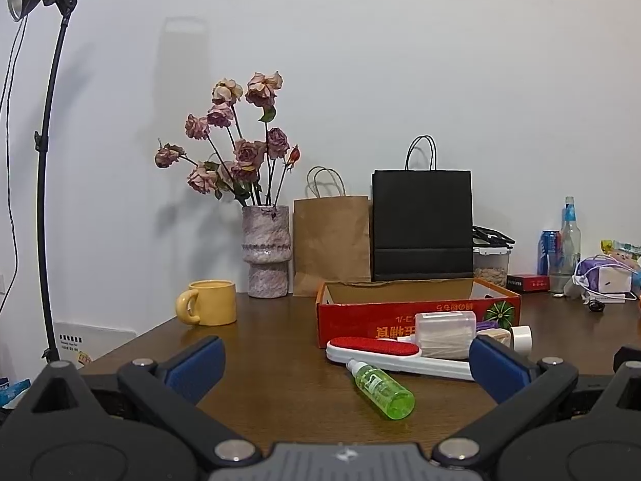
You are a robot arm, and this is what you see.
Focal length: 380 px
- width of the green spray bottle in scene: 3 cm
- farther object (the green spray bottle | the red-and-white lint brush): The red-and-white lint brush
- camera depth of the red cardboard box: 56 cm
